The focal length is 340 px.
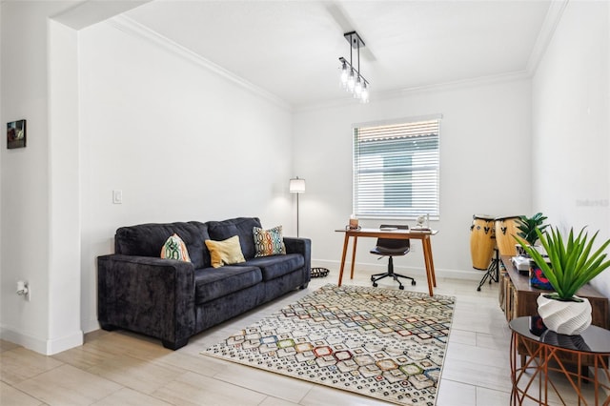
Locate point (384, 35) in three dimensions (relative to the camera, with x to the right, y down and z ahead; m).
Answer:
(0.79, -1.66, 3.41)

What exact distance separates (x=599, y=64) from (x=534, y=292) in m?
1.43

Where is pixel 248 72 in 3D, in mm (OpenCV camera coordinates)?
(-725, -1664, 4391)

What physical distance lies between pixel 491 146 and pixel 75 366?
4962mm

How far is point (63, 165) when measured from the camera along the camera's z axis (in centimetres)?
247

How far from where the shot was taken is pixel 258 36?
11.2 feet

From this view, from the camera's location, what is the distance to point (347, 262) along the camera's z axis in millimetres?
5477

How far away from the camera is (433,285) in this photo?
433 cm

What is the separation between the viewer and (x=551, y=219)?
3299mm

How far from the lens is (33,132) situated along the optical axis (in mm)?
2494

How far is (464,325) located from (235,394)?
204 cm

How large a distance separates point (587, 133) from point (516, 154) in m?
2.32

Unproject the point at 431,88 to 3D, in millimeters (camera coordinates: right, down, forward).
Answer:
(1793, -1631, 4875)

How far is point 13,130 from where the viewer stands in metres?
2.60

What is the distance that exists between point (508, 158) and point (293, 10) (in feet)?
11.0

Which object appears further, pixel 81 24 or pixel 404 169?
pixel 404 169

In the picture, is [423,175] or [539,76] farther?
[423,175]

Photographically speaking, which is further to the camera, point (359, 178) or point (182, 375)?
point (359, 178)

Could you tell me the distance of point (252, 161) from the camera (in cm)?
491

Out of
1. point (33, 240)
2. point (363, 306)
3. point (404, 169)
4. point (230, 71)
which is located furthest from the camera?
point (404, 169)

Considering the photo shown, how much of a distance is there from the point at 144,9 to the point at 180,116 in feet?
3.53

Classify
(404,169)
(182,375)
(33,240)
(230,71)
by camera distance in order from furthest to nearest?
(404,169), (230,71), (33,240), (182,375)

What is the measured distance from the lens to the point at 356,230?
13.9 ft
